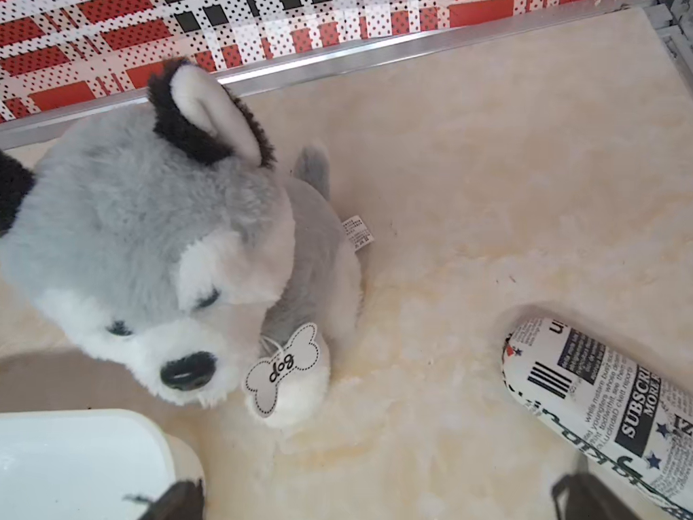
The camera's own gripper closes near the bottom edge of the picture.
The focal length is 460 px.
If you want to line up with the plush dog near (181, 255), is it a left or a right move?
left

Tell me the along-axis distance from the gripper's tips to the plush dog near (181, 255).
around 3.4 in

